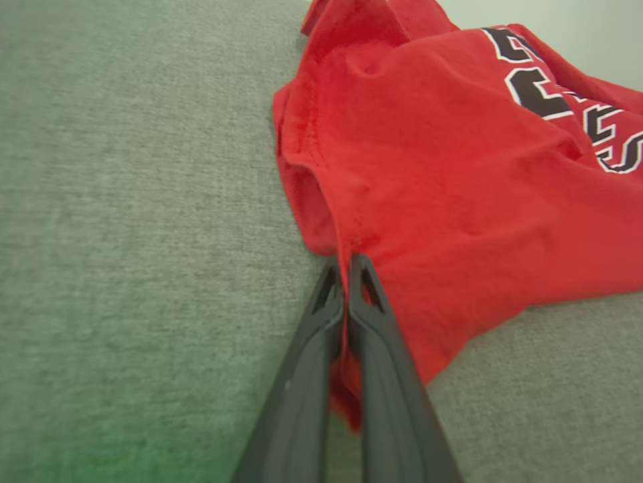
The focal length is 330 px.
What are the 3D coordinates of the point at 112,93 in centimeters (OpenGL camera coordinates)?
(-7.7, 5.4, -12.1)

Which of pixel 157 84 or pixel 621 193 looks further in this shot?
pixel 621 193

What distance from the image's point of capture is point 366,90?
141mm

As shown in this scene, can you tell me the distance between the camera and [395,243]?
0.374 feet

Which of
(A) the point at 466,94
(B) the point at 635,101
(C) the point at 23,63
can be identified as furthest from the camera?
(B) the point at 635,101

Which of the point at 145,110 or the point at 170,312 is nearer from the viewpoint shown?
the point at 170,312

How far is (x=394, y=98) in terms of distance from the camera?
0.465 feet

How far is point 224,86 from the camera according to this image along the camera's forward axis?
140 mm

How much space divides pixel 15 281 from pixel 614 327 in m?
0.203

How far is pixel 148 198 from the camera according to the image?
0.330ft

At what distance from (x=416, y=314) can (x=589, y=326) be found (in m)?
0.081

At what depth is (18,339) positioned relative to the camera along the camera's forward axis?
75 mm

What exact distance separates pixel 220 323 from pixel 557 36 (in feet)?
2.294

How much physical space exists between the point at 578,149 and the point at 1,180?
0.246 m

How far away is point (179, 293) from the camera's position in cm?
8.9

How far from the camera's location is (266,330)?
0.090 meters

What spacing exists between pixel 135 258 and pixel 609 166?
253 millimetres

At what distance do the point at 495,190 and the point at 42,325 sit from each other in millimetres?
158

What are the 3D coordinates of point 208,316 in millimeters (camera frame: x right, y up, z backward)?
(-30, -20, -88)

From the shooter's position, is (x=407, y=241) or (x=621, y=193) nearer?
(x=407, y=241)

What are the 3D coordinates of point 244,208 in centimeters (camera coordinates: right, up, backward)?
(-2.5, 1.0, -10.8)

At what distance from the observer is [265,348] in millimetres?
88

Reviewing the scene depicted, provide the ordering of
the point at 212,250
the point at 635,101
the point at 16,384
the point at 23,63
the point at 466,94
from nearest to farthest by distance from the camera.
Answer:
the point at 16,384, the point at 212,250, the point at 23,63, the point at 466,94, the point at 635,101
